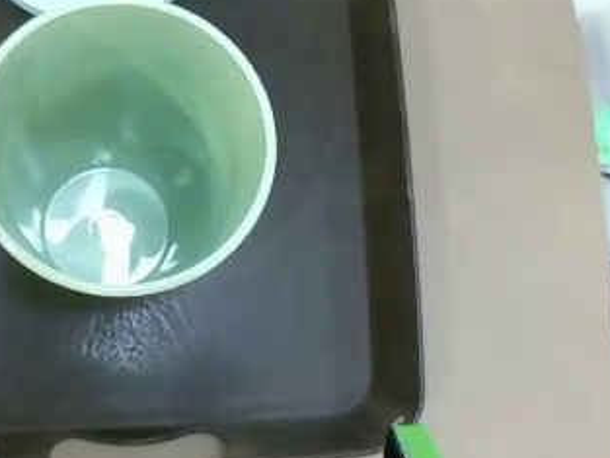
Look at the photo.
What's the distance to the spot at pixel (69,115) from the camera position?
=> 26.3 cm
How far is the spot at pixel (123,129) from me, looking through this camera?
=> 29.3 cm
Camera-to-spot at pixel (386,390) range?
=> 36.3 cm
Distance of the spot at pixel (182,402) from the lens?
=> 33.7 cm
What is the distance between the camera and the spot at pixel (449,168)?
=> 41.1 cm
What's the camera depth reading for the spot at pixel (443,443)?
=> 38.2 cm
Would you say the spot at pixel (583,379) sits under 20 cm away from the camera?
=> Nope
